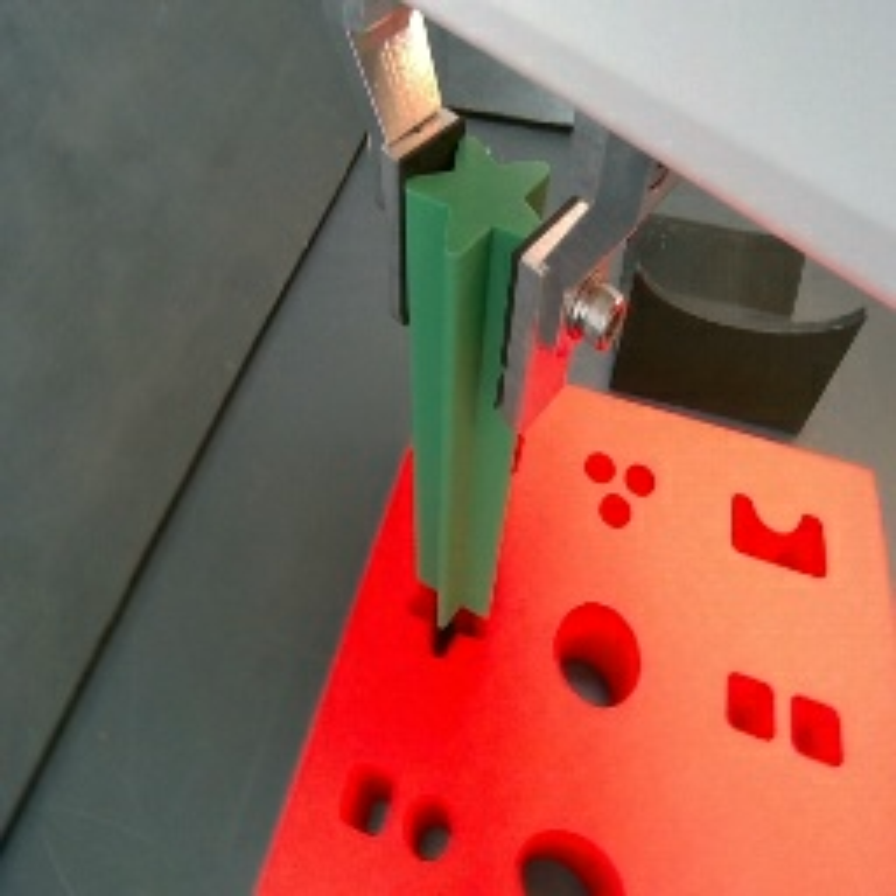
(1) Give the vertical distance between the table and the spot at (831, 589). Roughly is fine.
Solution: 0.05 m.
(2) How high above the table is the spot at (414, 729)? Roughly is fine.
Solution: 0.05 m.
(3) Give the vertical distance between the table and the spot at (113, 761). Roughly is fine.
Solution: 0.00 m.
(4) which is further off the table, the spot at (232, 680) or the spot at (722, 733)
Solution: The spot at (722, 733).
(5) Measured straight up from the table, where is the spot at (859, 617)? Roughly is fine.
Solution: 0.05 m.
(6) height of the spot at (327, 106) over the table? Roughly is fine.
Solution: 0.03 m.
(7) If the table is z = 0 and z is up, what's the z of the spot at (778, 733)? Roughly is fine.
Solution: 0.05 m.
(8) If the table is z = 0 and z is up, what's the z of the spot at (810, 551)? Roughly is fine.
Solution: 0.04 m.
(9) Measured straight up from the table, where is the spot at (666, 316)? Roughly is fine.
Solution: 0.05 m.
